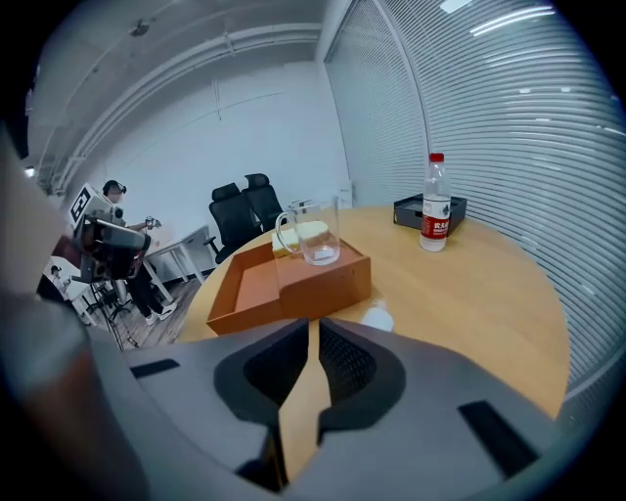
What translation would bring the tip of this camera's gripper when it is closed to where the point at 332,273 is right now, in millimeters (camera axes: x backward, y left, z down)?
(-96, -32, -16)

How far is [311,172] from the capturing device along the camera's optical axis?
1.73m

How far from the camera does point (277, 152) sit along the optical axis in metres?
1.58

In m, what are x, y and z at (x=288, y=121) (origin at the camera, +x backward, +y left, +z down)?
(-1.451, 0.318, -1.511)

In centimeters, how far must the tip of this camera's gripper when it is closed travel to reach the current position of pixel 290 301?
9.9

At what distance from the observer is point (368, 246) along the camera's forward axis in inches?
15.95

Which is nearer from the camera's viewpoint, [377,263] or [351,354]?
[351,354]

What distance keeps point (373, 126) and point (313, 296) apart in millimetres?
1294

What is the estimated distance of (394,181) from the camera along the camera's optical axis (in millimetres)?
914

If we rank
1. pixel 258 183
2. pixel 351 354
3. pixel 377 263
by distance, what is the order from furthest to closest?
pixel 258 183, pixel 377 263, pixel 351 354

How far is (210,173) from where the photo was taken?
5.036ft

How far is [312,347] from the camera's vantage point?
178 mm

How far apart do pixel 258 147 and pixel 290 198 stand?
0.75 meters

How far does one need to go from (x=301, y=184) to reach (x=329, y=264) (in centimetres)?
175.2

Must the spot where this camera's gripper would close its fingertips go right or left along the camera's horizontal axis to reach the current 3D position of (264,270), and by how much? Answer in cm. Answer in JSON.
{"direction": "left", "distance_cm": 12.6}

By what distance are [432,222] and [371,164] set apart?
1084mm

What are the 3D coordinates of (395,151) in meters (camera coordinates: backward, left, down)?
(-0.797, -0.533, -0.630)

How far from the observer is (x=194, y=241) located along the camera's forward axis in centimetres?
178.6

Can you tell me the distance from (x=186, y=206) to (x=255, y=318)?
2.28 m

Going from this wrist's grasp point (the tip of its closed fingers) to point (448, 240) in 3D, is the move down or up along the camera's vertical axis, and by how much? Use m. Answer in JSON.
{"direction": "up", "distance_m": 0.072}

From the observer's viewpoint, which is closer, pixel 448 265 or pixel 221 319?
pixel 221 319

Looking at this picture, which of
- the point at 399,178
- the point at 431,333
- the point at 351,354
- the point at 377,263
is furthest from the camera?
the point at 399,178

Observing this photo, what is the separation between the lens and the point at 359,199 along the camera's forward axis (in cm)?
153.2

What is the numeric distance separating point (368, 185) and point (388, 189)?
12.24 inches

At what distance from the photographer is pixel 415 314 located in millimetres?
186

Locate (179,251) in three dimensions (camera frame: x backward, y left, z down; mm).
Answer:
(-1796, 2069, 76)

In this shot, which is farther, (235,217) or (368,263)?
(235,217)
